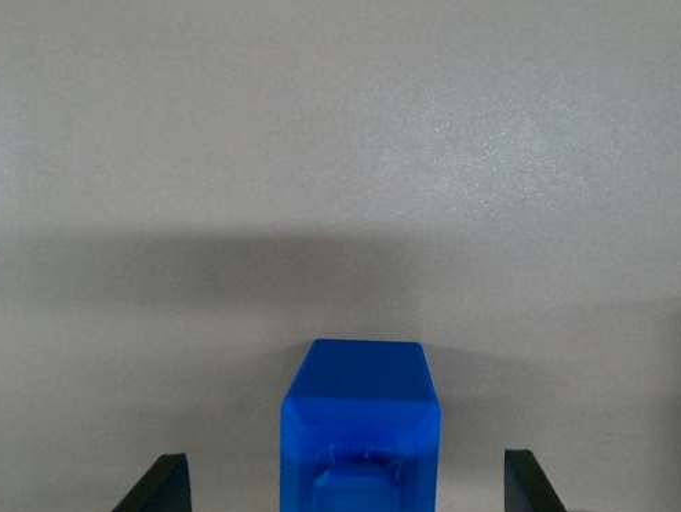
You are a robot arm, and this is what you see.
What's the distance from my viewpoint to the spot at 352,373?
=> Approximately 6.7 in.
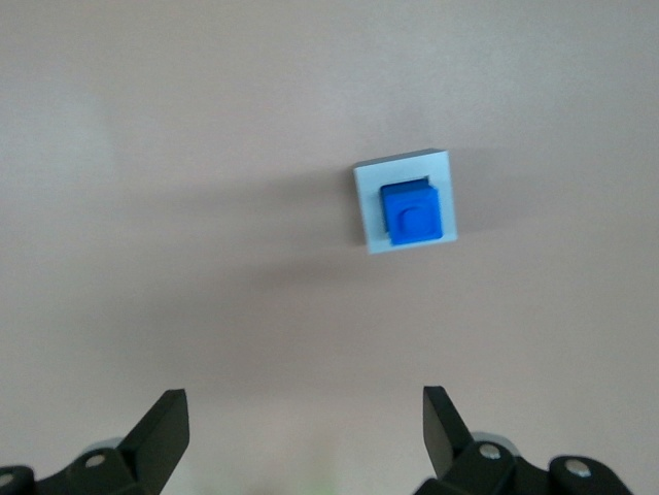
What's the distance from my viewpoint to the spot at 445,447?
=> Approximately 4.2 in.
